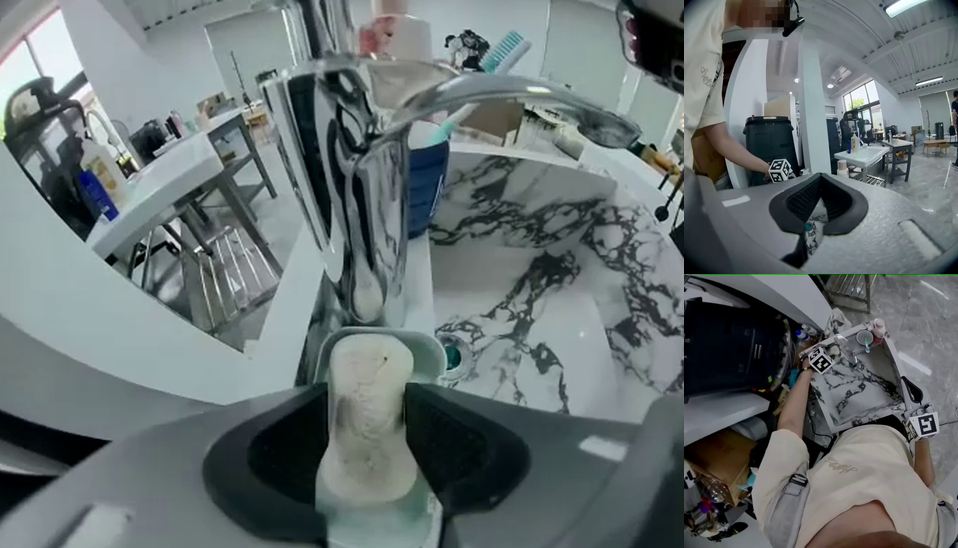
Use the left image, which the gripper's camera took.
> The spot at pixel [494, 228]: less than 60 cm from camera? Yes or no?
Yes.
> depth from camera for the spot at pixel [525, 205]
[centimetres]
Approx. 23.4 cm.
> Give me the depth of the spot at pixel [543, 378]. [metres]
Approx. 0.182 m.
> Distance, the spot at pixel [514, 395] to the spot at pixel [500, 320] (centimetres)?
Approx. 10.2 cm.
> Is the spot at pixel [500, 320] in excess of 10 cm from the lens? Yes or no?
Yes.
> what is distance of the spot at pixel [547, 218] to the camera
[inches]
Approx. 9.3 in.
